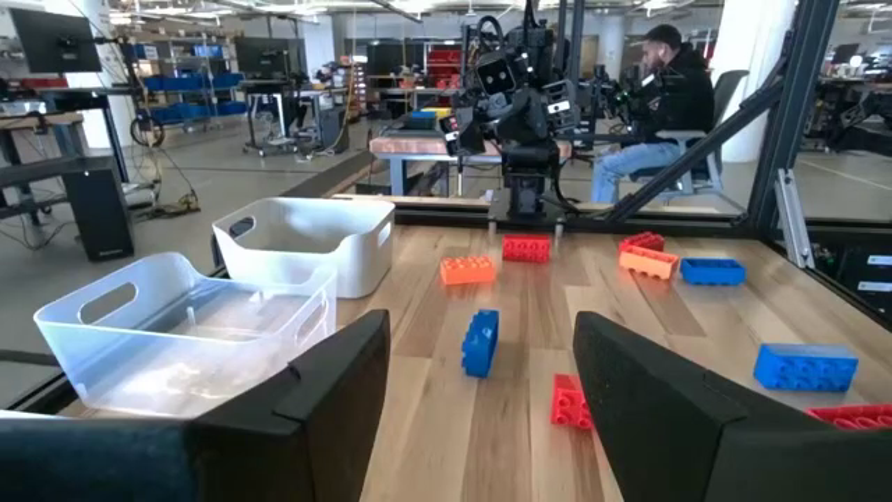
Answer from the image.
How far must I push the gripper forward so the fingertips line up with the blue block seen at <797, 367>? Answer in inches. Answer: 8.2 inches
left or right of the jaws: the blue block seen at <797, 367> Answer: right
